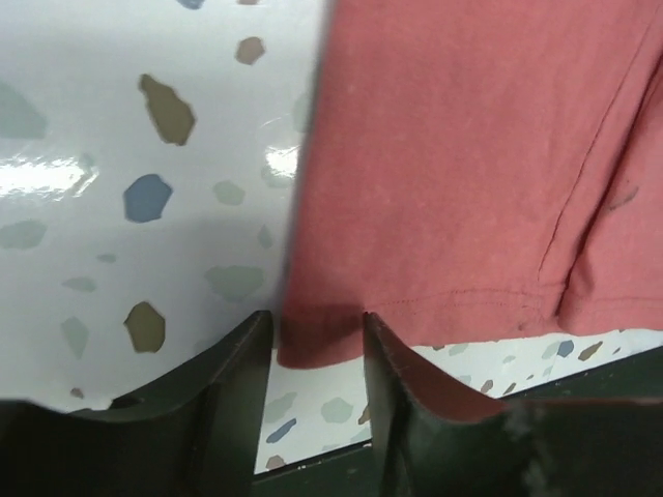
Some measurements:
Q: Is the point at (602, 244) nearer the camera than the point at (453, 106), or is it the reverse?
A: The point at (453, 106).
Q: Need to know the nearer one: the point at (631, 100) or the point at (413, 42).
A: The point at (413, 42).
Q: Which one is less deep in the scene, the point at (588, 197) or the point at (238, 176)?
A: The point at (238, 176).
